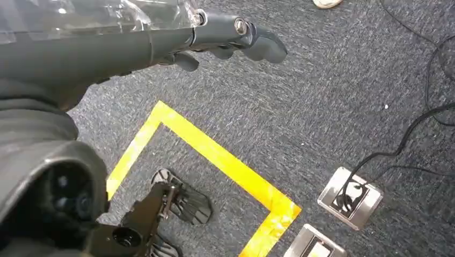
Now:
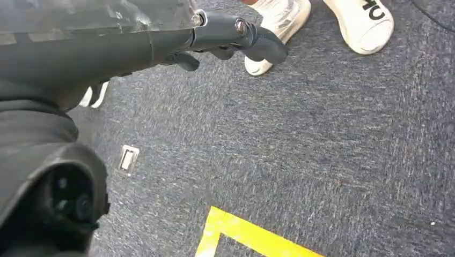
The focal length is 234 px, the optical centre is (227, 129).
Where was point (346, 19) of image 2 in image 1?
out of view
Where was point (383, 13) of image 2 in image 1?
out of view
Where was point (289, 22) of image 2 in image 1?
out of view
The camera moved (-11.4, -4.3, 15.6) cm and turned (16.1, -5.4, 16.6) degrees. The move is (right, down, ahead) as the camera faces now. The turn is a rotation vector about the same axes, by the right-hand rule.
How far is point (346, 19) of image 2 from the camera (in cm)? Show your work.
Match in image 1: out of view, so can't triangulate
Estimated depth ≈ 66.4 cm
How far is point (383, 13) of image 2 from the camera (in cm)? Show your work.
Match in image 1: out of view, so can't triangulate
Estimated depth ≈ 60.9 cm
